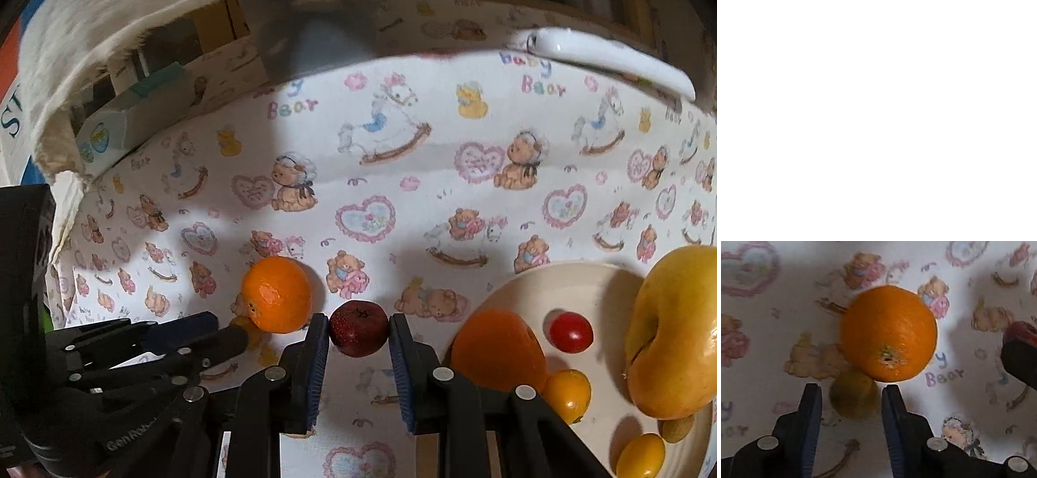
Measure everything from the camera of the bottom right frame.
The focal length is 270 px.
Input: The bear-print cloth @ column 743, row 335 to the small yellow fruit @ column 854, row 400, how far, in cm? Round it. Don't use digits.
Output: seven centimetres
